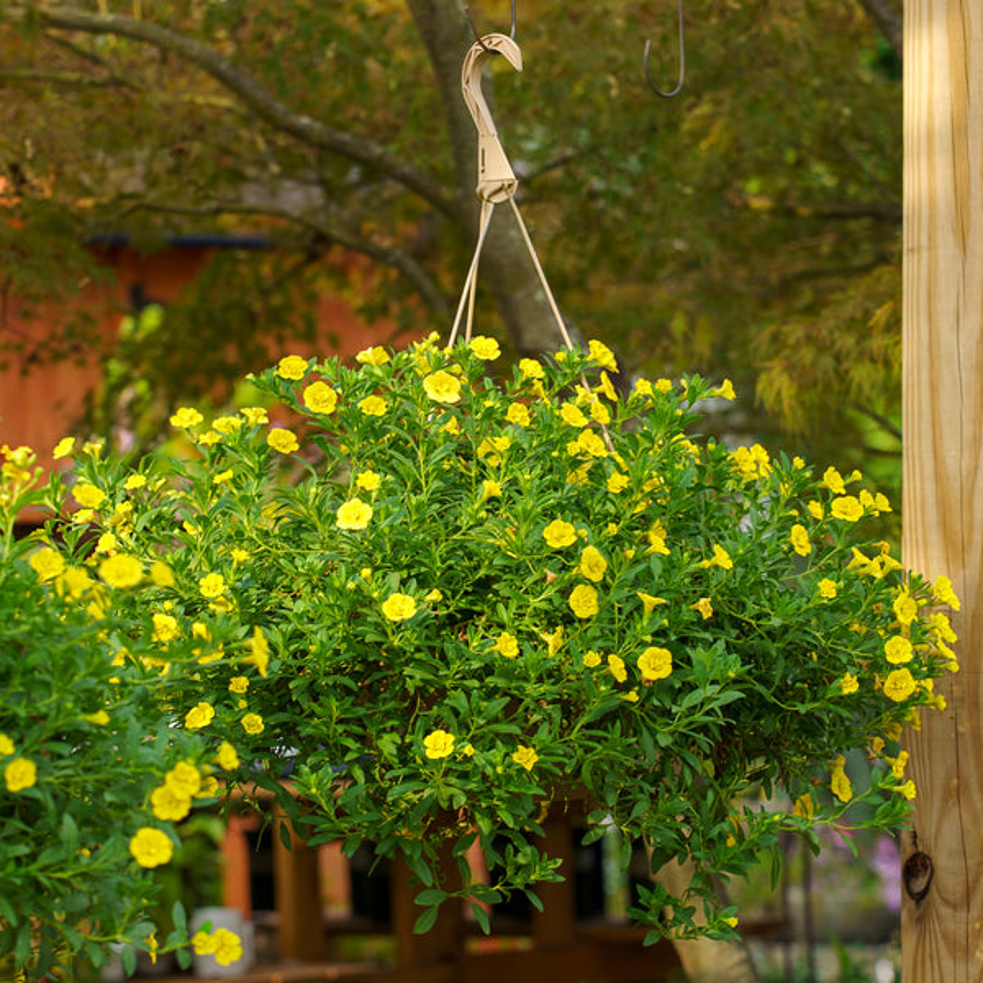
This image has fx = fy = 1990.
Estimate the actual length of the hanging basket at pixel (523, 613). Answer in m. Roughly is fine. 0.6 m
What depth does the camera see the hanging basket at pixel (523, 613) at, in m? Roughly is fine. 1.5 m
